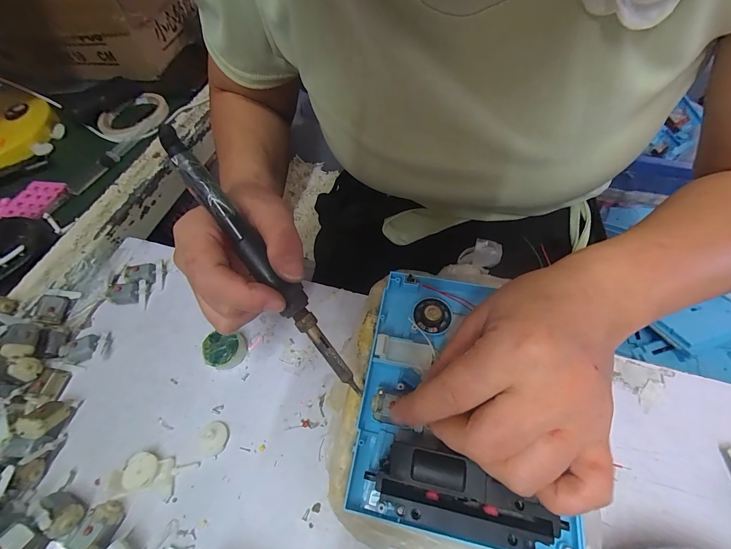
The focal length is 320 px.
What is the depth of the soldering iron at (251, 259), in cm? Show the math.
Edges: (160, 142), (361, 391)
Actual size parallel to the image plane ≈ 19.5 cm
Apparent size = sqrt((361 - 160)^2 + (391 - 142)^2) = 320 px
Distance from the camera = focal length * actual size / apparent size = 320 * 19.5 / 320 = 19.5 cm
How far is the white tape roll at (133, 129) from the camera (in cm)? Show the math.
Edges: (99, 136), (167, 104)
Actual size parallel to the image plane ≈ 11.0 cm
Apparent size = sqrt((167 - 99)^2 + (136 - 104)^2) = 75 px
Distance from the camera = focal length * actual size / apparent size = 320 * 11.0 / 75 = 46.9 cm
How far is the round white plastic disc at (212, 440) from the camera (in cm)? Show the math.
Edges: (214, 421), (214, 456)
Actual size parallel to the image plane ≈ 2.7 cm
Apparent size = 456 - 421 = 35 px
Distance from the camera = focal length * actual size / apparent size = 320 * 2.7 / 35 = 24.7 cm
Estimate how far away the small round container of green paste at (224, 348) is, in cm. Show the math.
Edges: (201, 350), (247, 350)
Actual size parallel to the image plane ≈ 4.0 cm
Apparent size = 247 - 201 = 46 px
Distance from the camera = focal length * actual size / apparent size = 320 * 4.0 / 46 = 27.8 cm
